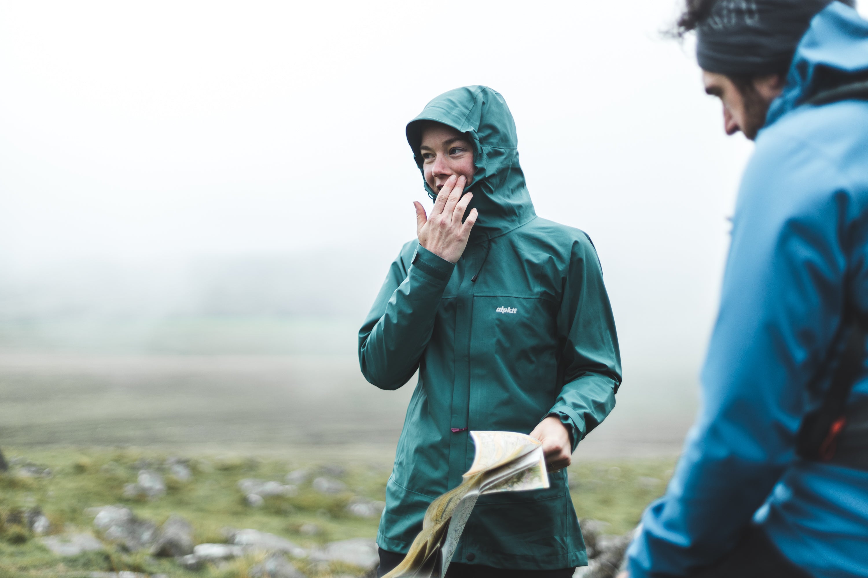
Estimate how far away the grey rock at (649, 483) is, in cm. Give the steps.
Endpoints: (637, 479), (662, 484)
True size ≈ 36.2 cm
Apparent size = √((662 - 637)² + (484 - 479)²) = 25 px
Focal length ≈ 690 px
Distance = focal length × true size / apparent size = 690 × 36.2 / 25 = 999.1 cm
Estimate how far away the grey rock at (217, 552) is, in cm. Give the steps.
Endpoints: (193, 551), (242, 553)
True size ≈ 38.5 cm
Apparent size = √((242 - 193)² + (553 - 551)²) = 49 px
Distance = focal length × true size / apparent size = 690 × 38.5 / 49 = 542.1 cm
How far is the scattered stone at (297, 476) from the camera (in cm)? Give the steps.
Endpoints: (284, 478), (309, 475)
True size ≈ 33.2 cm
Apparent size = √((309 - 284)² + (478 - 475)²) = 25 px
Distance = focal length × true size / apparent size = 690 × 33.2 / 25 = 916.3 cm
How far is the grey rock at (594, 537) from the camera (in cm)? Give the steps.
Endpoints: (593, 519), (593, 558)
True size ≈ 34.3 cm
Apparent size = 558 - 519 = 39 px
Distance = focal length × true size / apparent size = 690 × 34.3 / 39 = 606.8 cm
